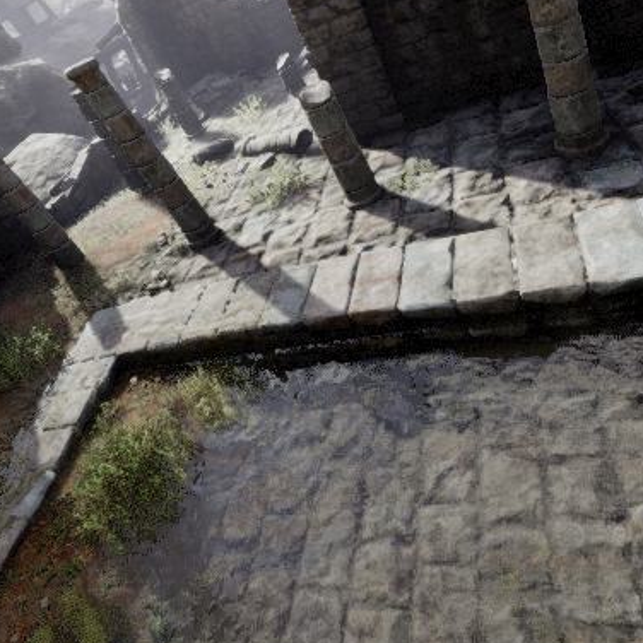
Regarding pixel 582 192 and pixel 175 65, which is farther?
pixel 175 65

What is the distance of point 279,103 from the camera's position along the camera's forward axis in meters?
15.8

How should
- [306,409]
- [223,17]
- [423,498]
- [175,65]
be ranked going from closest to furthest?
[423,498] < [306,409] < [223,17] < [175,65]

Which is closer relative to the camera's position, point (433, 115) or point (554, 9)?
point (554, 9)

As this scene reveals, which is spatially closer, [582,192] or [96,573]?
[96,573]

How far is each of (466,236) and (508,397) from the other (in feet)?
7.22

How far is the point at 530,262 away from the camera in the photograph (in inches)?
249

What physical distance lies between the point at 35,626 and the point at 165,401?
285cm

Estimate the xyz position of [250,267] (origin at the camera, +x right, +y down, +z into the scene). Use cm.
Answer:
(-125, -98, 944)

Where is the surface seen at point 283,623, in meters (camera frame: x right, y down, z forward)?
(-0.37, 2.69, 5.33)

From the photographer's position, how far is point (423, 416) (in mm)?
6229

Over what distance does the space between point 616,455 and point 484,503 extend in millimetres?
1214

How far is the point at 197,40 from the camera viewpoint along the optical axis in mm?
19995

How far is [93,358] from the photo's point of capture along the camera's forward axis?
8.99 metres

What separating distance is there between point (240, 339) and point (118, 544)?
9.39ft

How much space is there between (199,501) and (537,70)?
367 inches

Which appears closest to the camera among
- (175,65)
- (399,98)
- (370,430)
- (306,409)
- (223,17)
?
(370,430)

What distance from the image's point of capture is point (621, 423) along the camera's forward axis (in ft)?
17.4

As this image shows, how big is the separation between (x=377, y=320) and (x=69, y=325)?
20.5ft

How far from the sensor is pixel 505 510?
5.20 meters

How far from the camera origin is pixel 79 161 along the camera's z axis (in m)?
16.2

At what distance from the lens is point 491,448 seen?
5.66 metres

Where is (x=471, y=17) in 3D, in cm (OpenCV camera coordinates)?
(270, -551, 943)
